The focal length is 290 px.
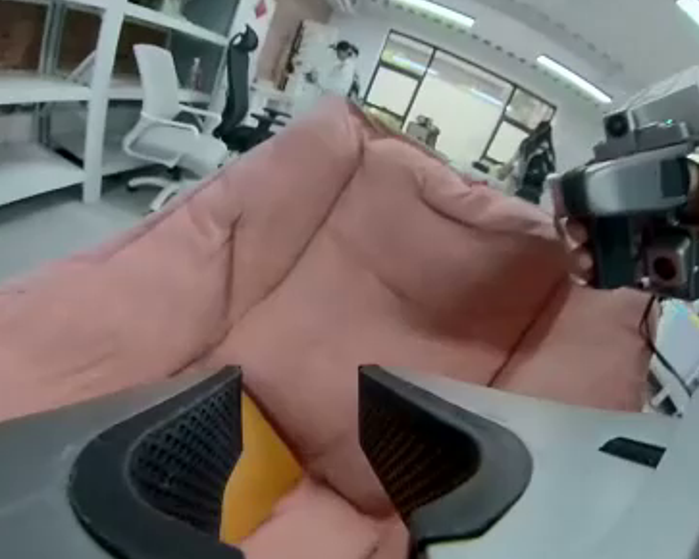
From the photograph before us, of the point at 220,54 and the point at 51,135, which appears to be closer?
the point at 51,135

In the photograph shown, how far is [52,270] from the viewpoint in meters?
0.225

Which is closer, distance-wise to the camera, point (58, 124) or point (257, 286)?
point (257, 286)

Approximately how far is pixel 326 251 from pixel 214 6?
2199mm

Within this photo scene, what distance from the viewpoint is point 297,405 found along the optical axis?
1.418 ft

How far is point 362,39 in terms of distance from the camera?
4176mm

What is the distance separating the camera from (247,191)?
395 millimetres

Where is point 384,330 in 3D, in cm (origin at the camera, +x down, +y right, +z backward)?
(7.8, 5.3, -45.3)

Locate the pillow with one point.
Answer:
(255,484)

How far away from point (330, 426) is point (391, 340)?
0.157 m

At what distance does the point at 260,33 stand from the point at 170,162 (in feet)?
5.290

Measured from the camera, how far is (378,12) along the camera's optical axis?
3894 mm

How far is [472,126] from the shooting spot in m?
4.858

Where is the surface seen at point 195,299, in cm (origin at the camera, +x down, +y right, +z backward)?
(3.3, -20.4, -35.9)

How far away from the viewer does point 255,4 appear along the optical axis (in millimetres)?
1503

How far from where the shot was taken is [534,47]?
123.10 inches

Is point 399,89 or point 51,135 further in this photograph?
point 399,89

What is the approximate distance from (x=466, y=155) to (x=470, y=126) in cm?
54.2
